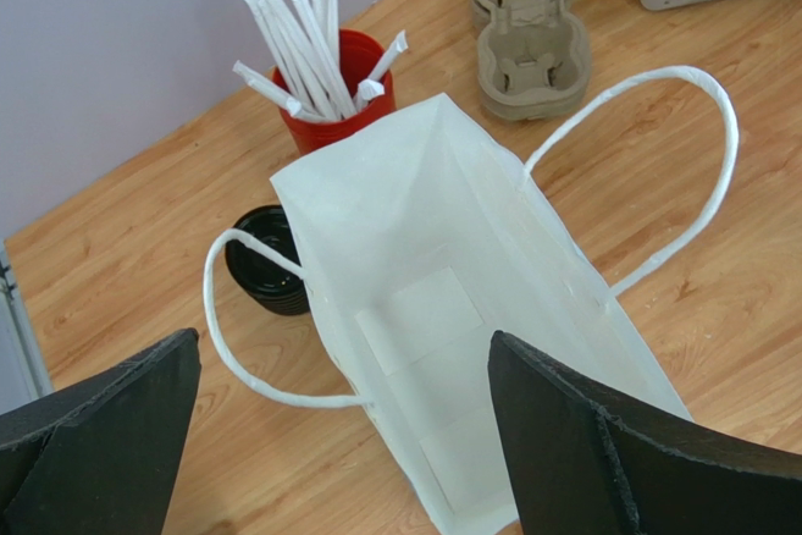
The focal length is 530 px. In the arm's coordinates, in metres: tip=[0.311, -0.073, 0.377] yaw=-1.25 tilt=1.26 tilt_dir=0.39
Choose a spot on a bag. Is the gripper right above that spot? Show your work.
Bag: at (444, 260)
Where the gripper would land: (431, 445)
Gap right in the image ~ 0.023 m
Gap up in the image ~ 0.173 m
Image right, in the arm's axes = (cos(yaw), sin(yaw)) = (cos(-1.25), sin(-1.25)) = (0.315, -0.949)
Image up, in the arm's axes = (-sin(yaw), cos(yaw)) = (0.949, 0.315)
Move = gap right * image right + gap up * image up = 0.023 * (0.315, -0.949) + 0.173 * (0.949, 0.315) = (0.171, 0.033) m
Target = tip + move = (0.311, -0.073) + (0.171, 0.033) = (0.482, -0.040) m
Distance to move = sqrt(0.171**2 + 0.033**2) = 0.174 m
Lined up (within 0.02 m)? 0.174 >= 0.02, so no
